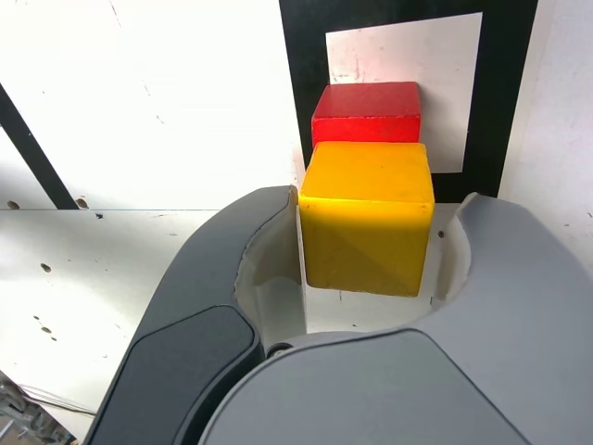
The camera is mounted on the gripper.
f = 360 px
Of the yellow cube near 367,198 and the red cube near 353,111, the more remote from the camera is the red cube.
